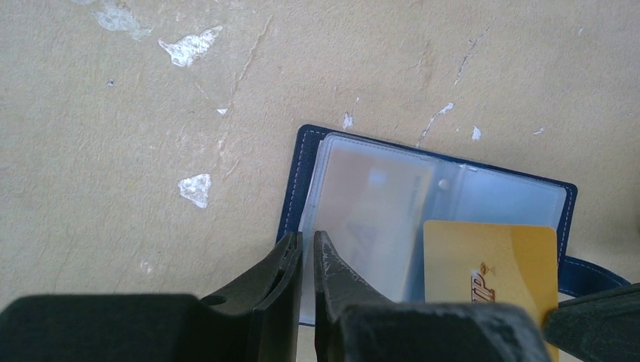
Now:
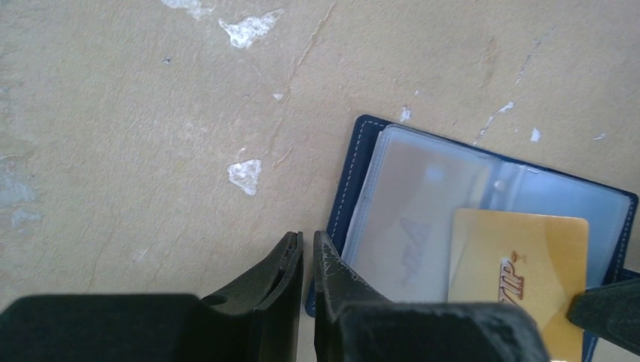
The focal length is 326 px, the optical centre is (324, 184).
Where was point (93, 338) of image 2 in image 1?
on the gripper
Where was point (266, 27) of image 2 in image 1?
[206, 44]
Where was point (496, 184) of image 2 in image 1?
[440, 183]
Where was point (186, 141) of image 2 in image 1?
[136, 160]
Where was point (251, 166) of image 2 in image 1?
[201, 180]
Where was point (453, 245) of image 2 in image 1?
[401, 244]
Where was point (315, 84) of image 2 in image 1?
[257, 97]
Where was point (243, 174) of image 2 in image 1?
[193, 188]
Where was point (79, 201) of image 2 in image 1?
[34, 224]
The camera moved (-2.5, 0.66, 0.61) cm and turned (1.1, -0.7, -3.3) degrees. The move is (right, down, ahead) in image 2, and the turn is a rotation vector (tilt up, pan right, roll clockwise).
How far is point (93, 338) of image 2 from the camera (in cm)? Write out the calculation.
Same point in image 1: it moves with the camera, so can't triangulate
Estimated depth ~ 3.0 cm
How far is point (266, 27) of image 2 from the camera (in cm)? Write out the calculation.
Same point in image 1: (206, 44)
Lens distortion: small
Corrected for the turn = (206, 44) rotated by (-1.1, 0.7, 3.3) degrees = (219, 46)
Shift in x = 219 - 266 = -47 px
Pixels from centre = 219 - 324 = -105 px
Depth = (focal length * move right - pixels from centre * move ahead) / shift = (326 * (-2.5) - (-105) * 0.61) / (-47) = (-815 - (-64.05)) / (-47) = -750.95 / (-47) = 16.0 cm
